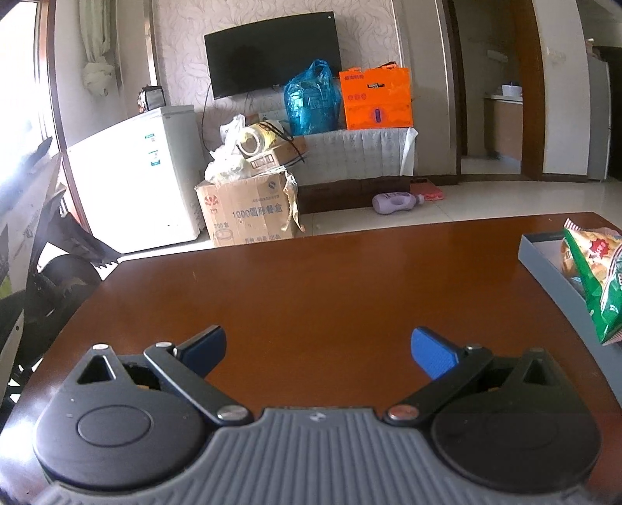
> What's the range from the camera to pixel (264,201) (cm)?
179.2 centimeters
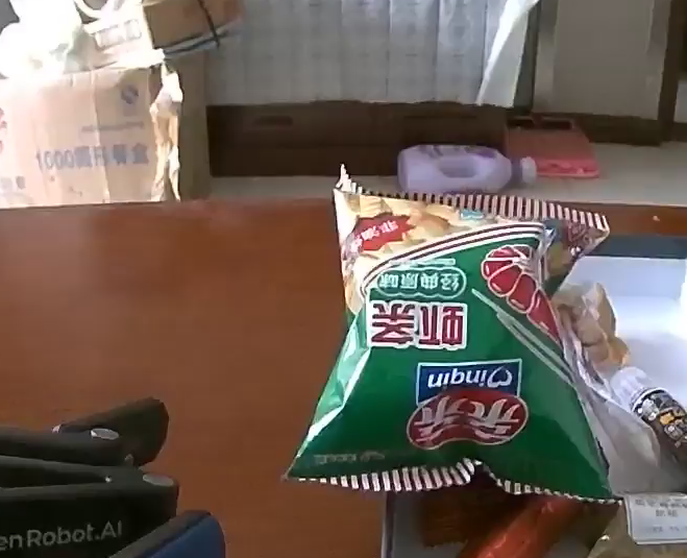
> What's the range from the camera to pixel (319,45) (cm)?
224.8 centimeters
